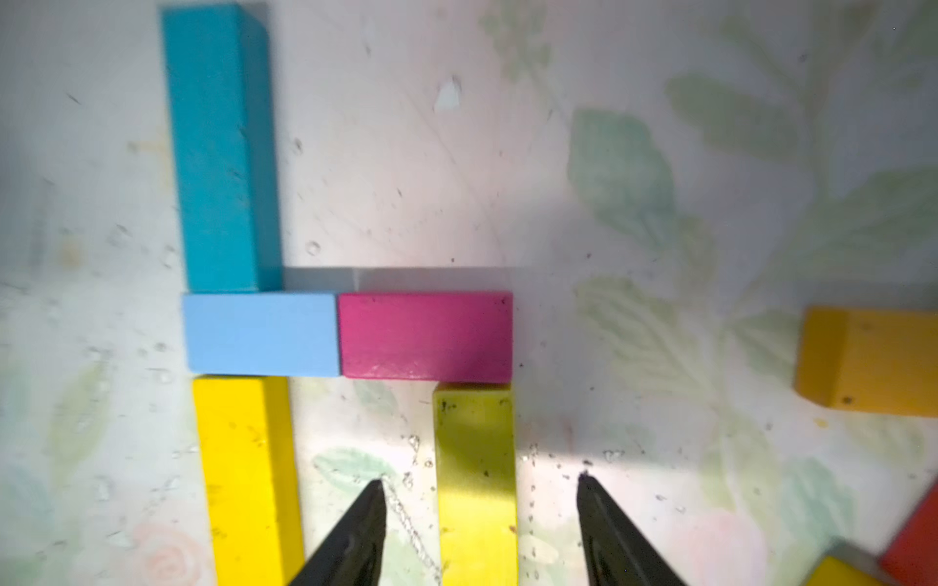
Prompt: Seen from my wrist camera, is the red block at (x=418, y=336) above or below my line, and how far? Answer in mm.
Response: Up: 27 mm.

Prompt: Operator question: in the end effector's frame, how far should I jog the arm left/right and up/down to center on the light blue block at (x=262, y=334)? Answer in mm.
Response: Left: 79 mm and up: 25 mm.

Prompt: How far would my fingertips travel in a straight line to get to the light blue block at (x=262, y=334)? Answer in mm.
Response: 90 mm.

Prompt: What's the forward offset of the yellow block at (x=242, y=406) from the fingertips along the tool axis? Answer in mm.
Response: 30 mm.

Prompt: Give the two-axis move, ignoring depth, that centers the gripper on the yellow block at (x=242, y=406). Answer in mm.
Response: Left: 89 mm and up: 0 mm.

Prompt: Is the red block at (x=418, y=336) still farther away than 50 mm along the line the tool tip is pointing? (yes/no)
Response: No.

